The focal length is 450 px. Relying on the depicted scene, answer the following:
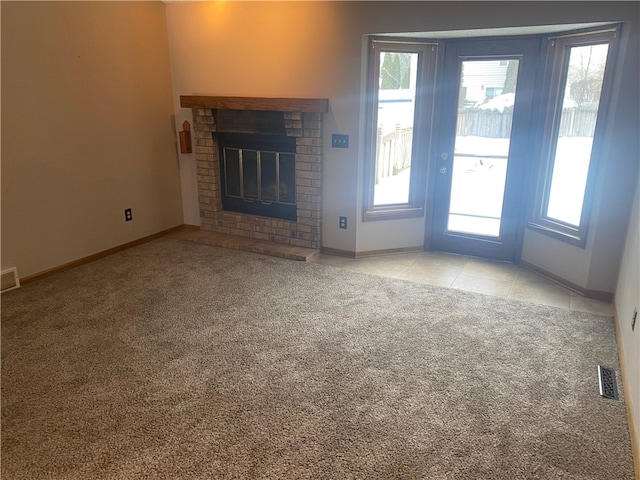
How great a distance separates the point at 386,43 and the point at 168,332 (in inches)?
119

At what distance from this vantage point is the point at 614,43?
3.16 m

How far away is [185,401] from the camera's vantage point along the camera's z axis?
231 cm

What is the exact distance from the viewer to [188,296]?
3537mm

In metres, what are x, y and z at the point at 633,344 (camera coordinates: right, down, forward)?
(1.69, 0.56, 2.40)

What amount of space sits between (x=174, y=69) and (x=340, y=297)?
319cm

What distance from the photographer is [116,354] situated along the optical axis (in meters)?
2.74

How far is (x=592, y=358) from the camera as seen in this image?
2.69 metres

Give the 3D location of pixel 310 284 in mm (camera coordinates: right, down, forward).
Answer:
(-80, 376, 3762)

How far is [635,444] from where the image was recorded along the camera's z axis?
78.4 inches

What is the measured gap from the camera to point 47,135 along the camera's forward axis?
12.3 feet

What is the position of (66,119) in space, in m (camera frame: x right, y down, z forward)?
(-2.21, -1.05, 3.88)

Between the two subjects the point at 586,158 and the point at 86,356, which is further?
the point at 586,158

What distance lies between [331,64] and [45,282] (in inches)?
124

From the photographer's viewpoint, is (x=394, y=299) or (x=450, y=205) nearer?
(x=394, y=299)

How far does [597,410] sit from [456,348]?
0.79m

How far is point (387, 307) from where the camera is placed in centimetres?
335

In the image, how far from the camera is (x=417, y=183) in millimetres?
4375

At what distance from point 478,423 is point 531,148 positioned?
8.82 ft

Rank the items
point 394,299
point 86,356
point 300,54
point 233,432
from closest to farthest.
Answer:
1. point 233,432
2. point 86,356
3. point 394,299
4. point 300,54

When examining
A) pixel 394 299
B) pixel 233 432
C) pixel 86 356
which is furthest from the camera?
pixel 394 299

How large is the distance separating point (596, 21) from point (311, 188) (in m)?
2.60
